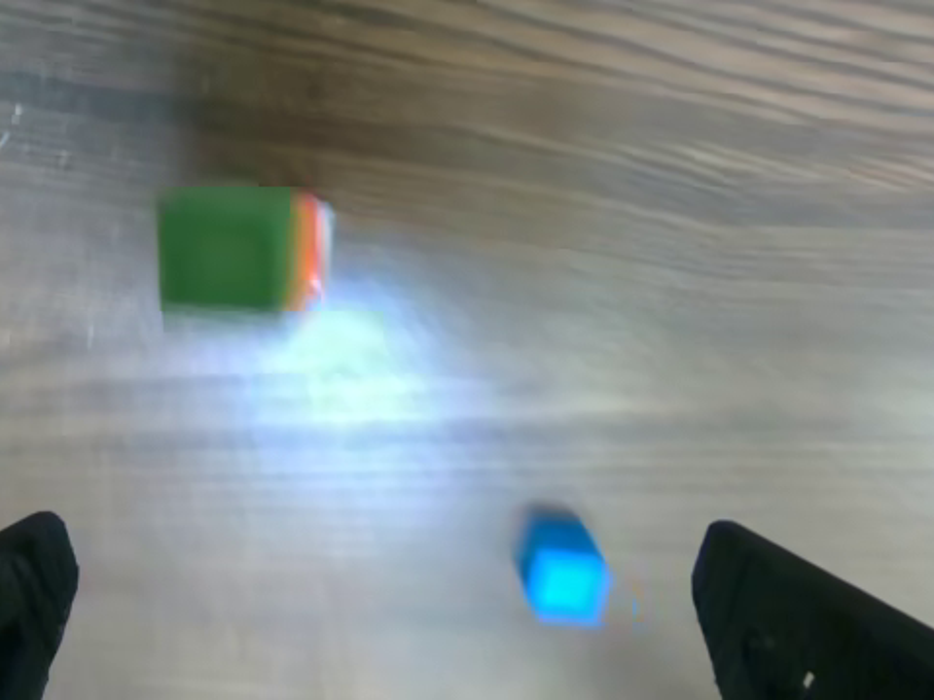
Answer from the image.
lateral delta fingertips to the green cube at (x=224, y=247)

It comes to 3.4 centimeters to the left.

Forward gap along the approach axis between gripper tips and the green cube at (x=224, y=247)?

Roughly 5.6 centimeters.

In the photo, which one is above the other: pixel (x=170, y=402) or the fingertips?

Pixel (x=170, y=402) appears above the fingertips in the photo.

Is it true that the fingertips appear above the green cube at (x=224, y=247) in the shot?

No.

